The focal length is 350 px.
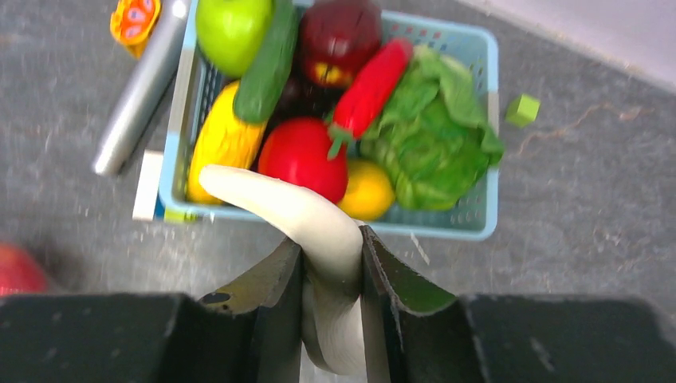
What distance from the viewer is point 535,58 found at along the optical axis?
448 millimetres

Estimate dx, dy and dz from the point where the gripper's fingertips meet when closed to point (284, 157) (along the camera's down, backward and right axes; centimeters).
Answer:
(-4.3, -10.5, -3.7)

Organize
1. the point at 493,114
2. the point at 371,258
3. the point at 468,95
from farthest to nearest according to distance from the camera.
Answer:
the point at 493,114
the point at 468,95
the point at 371,258

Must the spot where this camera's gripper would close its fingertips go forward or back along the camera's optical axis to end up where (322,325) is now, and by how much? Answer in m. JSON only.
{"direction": "back", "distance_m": 0.023}

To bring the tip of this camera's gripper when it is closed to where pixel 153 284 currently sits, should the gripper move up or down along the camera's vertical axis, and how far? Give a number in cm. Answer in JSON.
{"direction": "down", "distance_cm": 7.6}

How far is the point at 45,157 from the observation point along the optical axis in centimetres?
35.3

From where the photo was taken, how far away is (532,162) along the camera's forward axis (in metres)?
0.42

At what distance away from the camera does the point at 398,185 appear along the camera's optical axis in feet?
1.10

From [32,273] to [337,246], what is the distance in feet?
1.05

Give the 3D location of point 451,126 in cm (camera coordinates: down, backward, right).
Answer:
(-5.0, -26.0, 8.7)

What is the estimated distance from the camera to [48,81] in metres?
0.37

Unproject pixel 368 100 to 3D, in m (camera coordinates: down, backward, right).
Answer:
(-0.068, -0.253, 0.024)

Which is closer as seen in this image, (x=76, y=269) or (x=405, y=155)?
(x=405, y=155)

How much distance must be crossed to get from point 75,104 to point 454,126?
386 mm

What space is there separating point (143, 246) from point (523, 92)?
480 mm

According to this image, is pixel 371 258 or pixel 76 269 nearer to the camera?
pixel 371 258

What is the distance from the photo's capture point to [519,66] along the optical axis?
0.44 metres

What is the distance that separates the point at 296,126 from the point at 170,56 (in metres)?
0.19

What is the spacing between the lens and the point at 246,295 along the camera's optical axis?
74mm

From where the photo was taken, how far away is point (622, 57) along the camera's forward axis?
46.0cm

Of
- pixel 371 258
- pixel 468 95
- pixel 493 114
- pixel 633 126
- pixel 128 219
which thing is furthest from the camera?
pixel 633 126

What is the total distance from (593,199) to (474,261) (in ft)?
0.59

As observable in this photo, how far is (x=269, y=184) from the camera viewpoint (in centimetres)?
13.0

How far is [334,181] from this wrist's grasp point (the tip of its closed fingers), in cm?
11.4

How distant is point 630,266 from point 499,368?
0.53 meters

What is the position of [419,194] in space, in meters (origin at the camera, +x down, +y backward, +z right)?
(0.001, -0.317, 0.077)

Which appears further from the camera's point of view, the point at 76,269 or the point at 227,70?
the point at 76,269
